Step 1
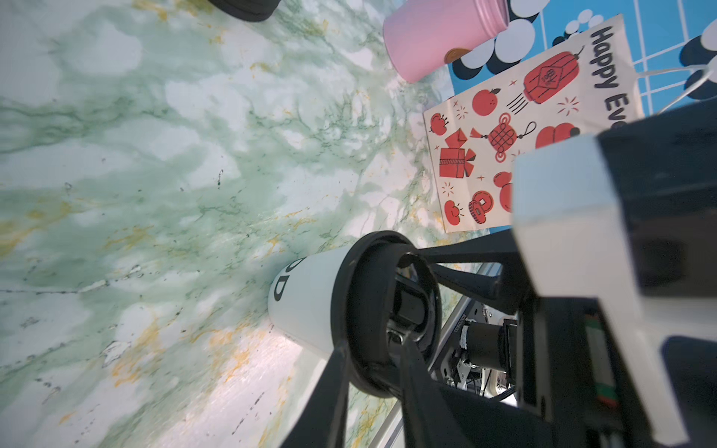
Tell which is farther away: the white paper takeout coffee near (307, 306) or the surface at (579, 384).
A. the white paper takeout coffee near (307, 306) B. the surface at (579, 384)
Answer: A.
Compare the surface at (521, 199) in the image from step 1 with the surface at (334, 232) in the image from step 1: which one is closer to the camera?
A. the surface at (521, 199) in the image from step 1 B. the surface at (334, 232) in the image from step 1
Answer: A.
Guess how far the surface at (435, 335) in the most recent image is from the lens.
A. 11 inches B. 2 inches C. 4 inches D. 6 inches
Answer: D.
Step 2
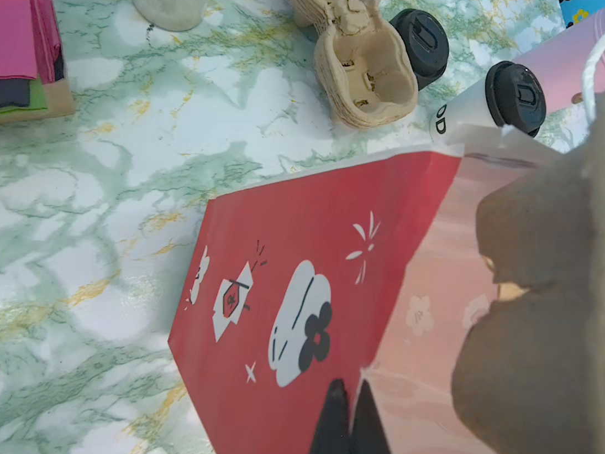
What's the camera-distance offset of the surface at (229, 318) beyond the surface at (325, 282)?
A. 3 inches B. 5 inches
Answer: A.
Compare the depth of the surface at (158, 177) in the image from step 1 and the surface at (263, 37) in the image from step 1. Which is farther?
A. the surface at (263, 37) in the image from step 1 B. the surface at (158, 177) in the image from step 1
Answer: A.
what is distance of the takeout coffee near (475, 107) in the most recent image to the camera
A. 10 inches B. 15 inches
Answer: B.
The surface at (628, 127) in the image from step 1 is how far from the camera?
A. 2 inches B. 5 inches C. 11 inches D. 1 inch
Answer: A.
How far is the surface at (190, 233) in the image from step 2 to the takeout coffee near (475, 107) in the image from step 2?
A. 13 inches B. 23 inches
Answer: A.
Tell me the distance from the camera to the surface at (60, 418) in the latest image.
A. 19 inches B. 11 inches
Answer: B.
